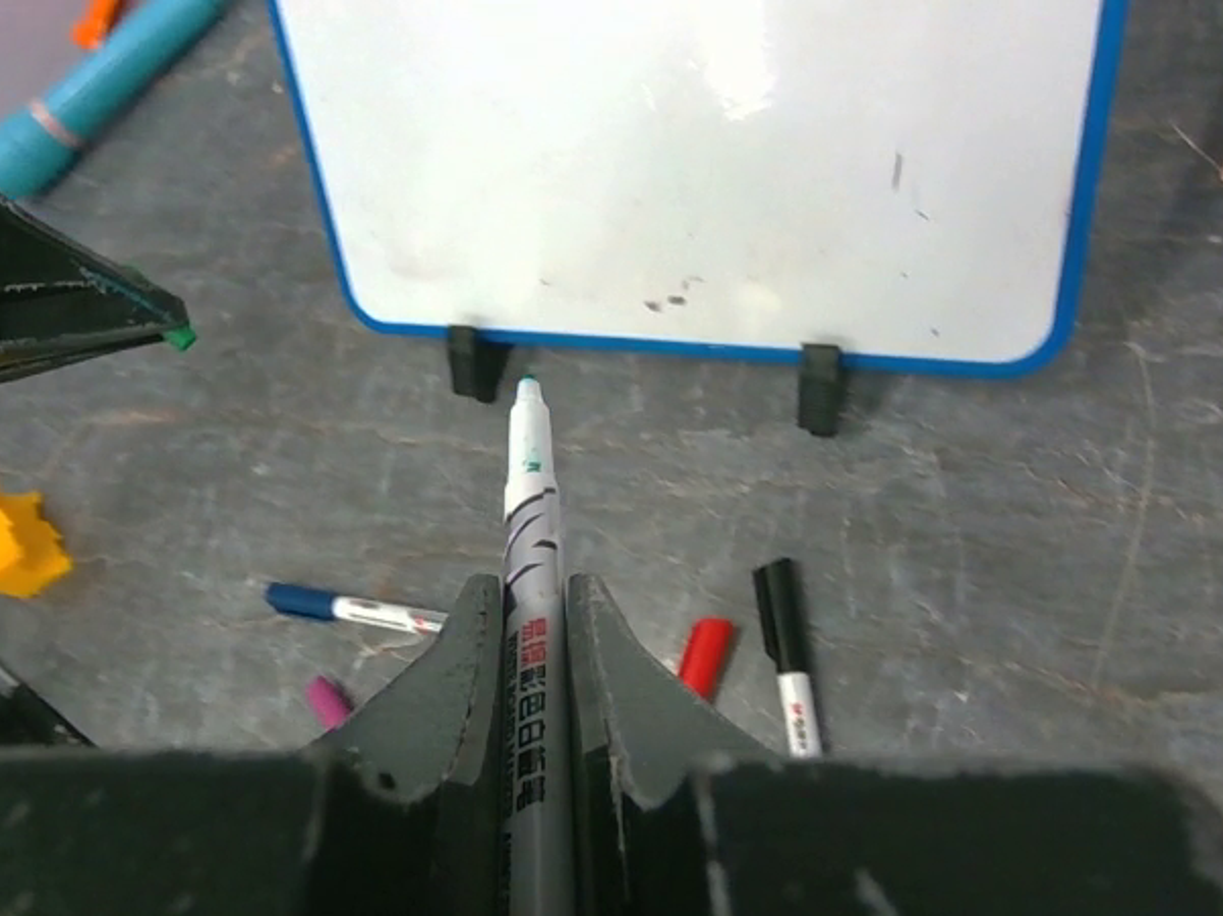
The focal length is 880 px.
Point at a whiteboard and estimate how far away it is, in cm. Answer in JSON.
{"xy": [735, 178], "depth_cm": 29.6}
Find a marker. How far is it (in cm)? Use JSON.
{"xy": [772, 579], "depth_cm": 31.1}
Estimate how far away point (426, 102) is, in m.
0.340
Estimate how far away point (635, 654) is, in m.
0.102
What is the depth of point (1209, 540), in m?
0.267
